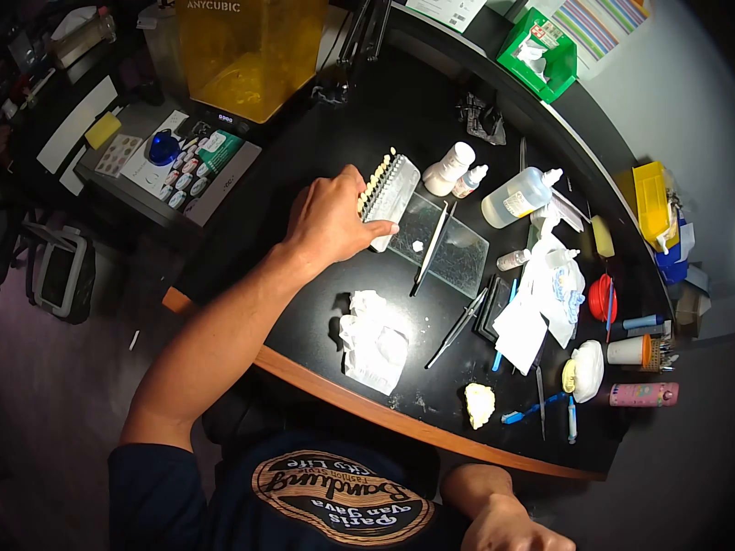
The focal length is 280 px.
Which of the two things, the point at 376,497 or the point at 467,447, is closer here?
the point at 376,497

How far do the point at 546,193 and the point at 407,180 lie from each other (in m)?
0.206

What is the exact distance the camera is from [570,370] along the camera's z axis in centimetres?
40.6

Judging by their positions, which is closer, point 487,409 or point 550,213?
point 487,409

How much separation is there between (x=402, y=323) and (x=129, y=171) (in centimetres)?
64.0

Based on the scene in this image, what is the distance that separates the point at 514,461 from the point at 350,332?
360mm

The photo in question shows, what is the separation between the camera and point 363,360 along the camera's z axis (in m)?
0.316

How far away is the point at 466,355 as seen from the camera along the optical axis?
14.47 inches

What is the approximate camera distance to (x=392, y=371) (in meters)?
0.325

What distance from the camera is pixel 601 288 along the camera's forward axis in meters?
0.464

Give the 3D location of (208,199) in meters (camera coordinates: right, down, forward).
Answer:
(-0.307, -0.152, 0.472)

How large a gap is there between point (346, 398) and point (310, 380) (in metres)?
0.047

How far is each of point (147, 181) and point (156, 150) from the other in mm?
69

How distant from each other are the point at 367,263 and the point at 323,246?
99mm

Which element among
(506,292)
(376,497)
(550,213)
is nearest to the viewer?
(376,497)

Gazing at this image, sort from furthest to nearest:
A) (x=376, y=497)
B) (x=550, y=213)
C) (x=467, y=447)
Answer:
(x=550, y=213)
(x=467, y=447)
(x=376, y=497)

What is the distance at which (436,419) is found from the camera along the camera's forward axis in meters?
0.333

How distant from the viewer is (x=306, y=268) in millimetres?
261

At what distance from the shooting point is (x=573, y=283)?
1.521ft

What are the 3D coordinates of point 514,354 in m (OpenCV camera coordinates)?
(0.218, 0.112, 0.362)

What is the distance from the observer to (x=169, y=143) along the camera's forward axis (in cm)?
44.0

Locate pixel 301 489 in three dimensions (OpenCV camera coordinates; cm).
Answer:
(-6.5, 22.7, 22.9)
